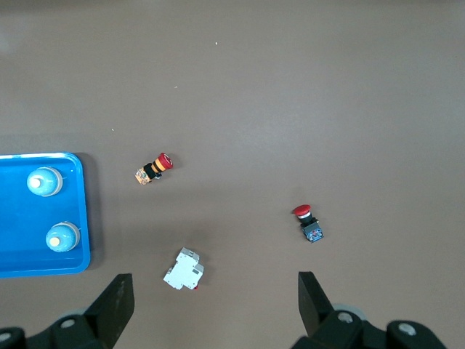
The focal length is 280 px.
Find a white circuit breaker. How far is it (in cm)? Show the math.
Position in the image: (186, 273)
Opposite edges: (176, 288), (196, 253)
Span in the image = sqrt((196 - 176)^2 + (288 - 253)^2) = 40 px
Actual span ≈ 8.4 cm
Depth = focal length * actual span / span in the image = 280 * 8.4 / 40 = 58.8 cm
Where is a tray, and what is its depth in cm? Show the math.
Position in the image: (27, 214)
Opposite edges: (40, 153), (45, 275)
Span in the image = sqrt((45 - 40)^2 + (275 - 153)^2) = 122 px
Actual span ≈ 26.4 cm
Depth = focal length * actual span / span in the image = 280 * 26.4 / 122 = 60.6 cm
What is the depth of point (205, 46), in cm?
60.4
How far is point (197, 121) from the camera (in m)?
0.62
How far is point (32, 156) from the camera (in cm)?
59.4
